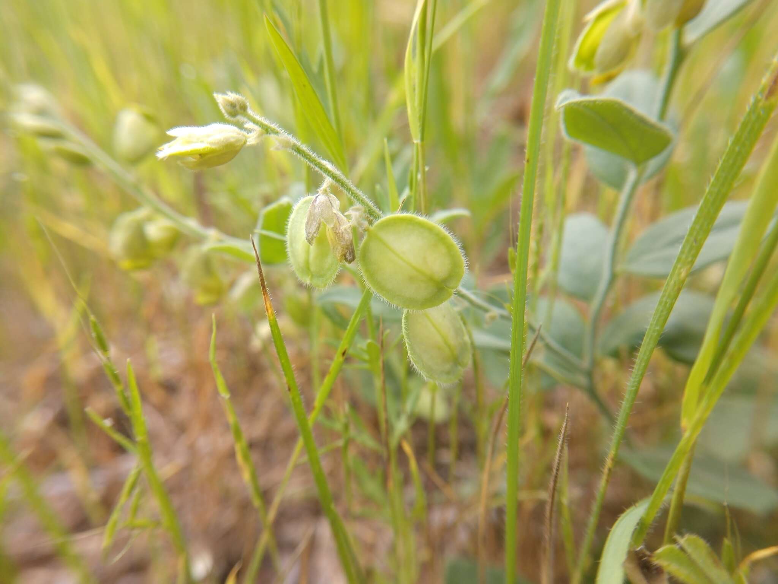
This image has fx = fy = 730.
- Please compute the straight-line distance between the green foliage at <612, 126> and the grass blade at <241, 448>. I need it in inches. No need to be exact.
= 3
- Determine whether the oval leaf at <644, 103> is wider than 1 inch.
= no
